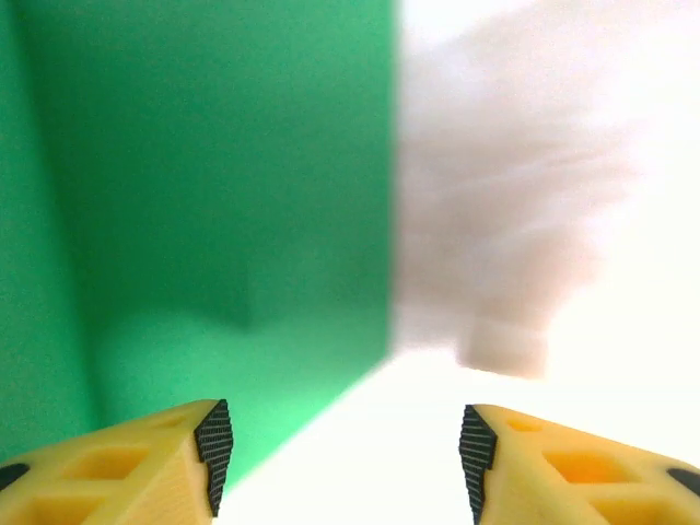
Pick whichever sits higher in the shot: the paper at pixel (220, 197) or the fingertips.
the paper at pixel (220, 197)

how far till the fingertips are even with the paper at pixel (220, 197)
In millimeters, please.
32

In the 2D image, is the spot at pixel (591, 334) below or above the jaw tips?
above

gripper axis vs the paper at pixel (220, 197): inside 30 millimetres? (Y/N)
N

